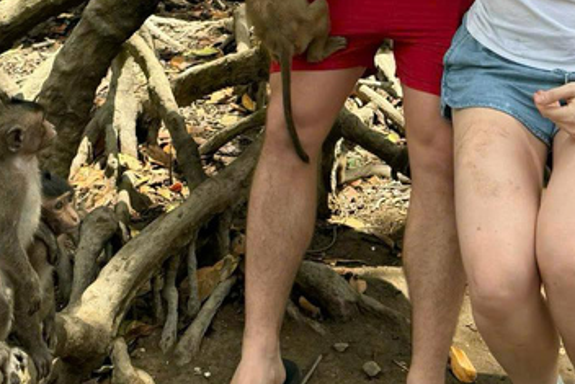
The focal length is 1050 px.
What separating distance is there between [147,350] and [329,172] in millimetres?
1183

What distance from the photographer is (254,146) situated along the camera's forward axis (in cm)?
383

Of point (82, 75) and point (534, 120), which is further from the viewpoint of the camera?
point (82, 75)

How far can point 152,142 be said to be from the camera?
16.4 ft

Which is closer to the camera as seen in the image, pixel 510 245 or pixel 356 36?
pixel 510 245

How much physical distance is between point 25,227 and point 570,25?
1705mm

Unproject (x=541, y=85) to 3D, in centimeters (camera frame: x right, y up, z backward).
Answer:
(65, 27, -263)

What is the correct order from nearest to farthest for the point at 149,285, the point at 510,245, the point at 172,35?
1. the point at 510,245
2. the point at 149,285
3. the point at 172,35

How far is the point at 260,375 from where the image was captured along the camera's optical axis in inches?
124

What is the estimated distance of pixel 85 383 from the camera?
10.9ft

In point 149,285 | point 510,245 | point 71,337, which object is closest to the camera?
point 510,245

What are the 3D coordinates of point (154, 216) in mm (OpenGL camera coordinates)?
(-528, -94, -4305)

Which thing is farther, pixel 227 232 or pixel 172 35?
pixel 172 35

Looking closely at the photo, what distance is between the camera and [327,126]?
3.15 m

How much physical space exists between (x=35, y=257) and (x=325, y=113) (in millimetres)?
1014

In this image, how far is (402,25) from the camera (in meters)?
2.97

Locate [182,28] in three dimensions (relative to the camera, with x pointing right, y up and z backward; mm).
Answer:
(-633, 985, -6371)

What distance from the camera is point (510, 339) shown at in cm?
264

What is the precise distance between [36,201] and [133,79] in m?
1.64

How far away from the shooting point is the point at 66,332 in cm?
294

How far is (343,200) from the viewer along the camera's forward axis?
450cm

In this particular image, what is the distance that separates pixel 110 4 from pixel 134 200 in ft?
2.60

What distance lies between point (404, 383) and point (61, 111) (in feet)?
5.21
